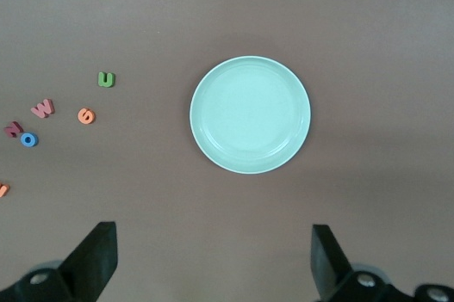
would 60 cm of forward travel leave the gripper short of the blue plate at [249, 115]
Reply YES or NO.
NO

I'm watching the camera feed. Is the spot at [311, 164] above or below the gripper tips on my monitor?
In the image, the spot at [311, 164] is above the gripper tips.

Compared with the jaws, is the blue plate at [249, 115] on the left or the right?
I'm going with right.

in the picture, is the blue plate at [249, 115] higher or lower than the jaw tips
The blue plate at [249, 115] is higher in the picture.

